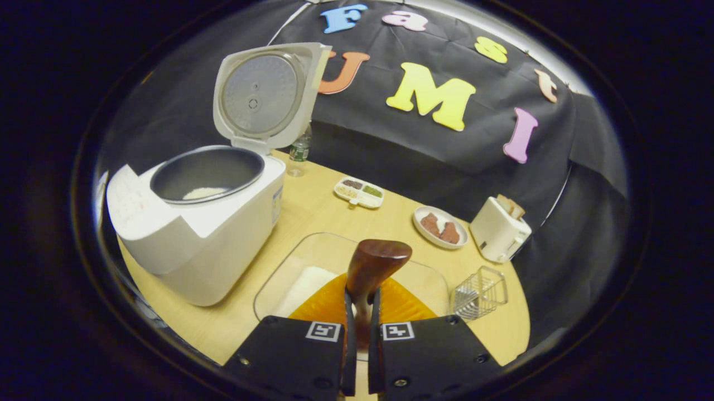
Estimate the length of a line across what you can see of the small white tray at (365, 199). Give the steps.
Physical span ≈ 16.3 cm
Opposite edges: (335, 185), (383, 200)
Span in the image = sqrt((383 - 335)^2 + (200 - 185)^2) = 50 px
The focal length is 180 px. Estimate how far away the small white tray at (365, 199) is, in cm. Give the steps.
Depth = focal length * physical span / span in the image = 180 * 16.3 / 50 = 58.7 cm
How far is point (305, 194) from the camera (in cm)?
50.2
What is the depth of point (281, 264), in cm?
27.4
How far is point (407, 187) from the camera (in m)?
0.780
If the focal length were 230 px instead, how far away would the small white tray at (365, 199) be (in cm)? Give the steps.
Depth = focal length * physical span / span in the image = 230 * 16.3 / 50 = 75.0 cm
